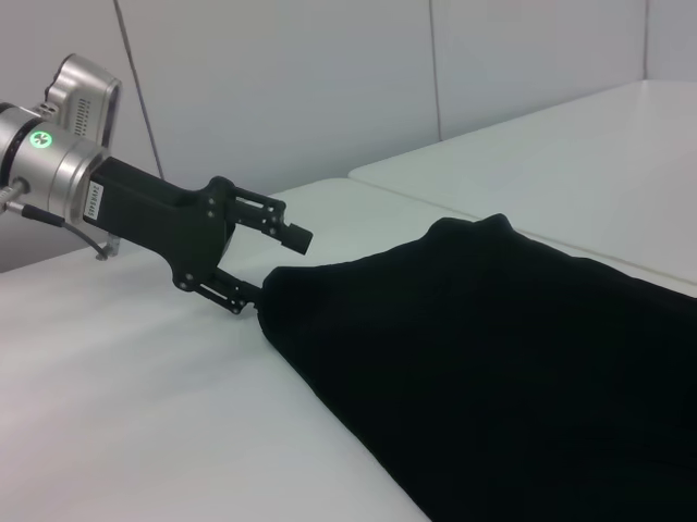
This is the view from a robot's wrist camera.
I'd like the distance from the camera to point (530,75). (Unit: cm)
100.2 cm or so.
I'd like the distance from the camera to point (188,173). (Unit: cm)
80.8 cm or so.
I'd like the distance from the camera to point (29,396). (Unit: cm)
44.5 cm or so.
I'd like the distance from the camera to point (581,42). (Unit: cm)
102.7 cm or so.
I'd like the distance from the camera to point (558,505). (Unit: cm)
28.9 cm or so.
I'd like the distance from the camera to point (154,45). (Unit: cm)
74.5 cm or so.
